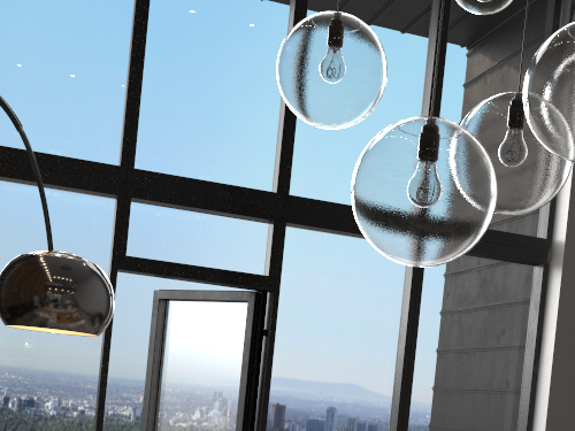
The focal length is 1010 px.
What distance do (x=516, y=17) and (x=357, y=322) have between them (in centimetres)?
213

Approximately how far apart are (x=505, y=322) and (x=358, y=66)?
168 inches

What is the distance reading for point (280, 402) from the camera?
572cm

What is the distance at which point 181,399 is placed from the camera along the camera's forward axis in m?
6.02

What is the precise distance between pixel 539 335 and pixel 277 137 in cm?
197

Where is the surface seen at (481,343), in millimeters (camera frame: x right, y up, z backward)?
(1184, -763, -6097)

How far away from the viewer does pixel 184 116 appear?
5.83 metres

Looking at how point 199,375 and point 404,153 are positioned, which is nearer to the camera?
point 404,153

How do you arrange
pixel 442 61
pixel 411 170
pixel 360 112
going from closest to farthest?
pixel 411 170 → pixel 360 112 → pixel 442 61

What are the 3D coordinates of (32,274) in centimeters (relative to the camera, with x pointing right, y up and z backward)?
(-67, -16, -273)

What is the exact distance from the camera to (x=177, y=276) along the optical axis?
557 centimetres

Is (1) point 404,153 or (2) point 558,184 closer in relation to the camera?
(1) point 404,153

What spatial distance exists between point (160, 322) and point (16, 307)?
3.53m

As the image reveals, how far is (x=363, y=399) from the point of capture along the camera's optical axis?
5.85 meters

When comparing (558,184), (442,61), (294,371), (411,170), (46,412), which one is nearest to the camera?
(411,170)

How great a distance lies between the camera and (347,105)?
7.22 feet

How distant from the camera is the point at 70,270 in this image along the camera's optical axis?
9.04ft

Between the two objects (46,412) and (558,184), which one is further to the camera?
(46,412)

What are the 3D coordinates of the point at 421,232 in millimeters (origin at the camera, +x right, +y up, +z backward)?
(207, -26, -1580)

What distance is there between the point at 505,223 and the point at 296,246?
4.42 ft

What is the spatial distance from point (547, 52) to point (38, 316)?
156 cm

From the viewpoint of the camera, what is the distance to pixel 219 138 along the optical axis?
586cm

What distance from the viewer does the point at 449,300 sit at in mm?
6082
